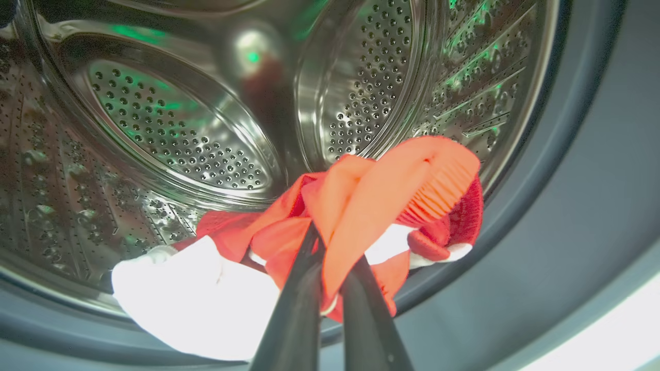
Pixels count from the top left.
| distance from camera to the spot at (225,28) (cm) | 30.3 |
| measured depth of the spot at (178,26) (cm) | 29.1 |
| distance camera to the spot at (234,52) (cm) | 32.4 |
| the spot at (225,28) / the spot at (51,88) distance (cm) | 22.0 |
| range to the spot at (259,15) (cm) | 30.0 |
| the spot at (191,46) distance from viewpoint (cm) | 31.2 |
| estimated 3D distance, the spot at (191,46) to the spot at (259,15) (cm) | 9.6 |
| the spot at (278,68) depth estimate (cm) | 34.4 |
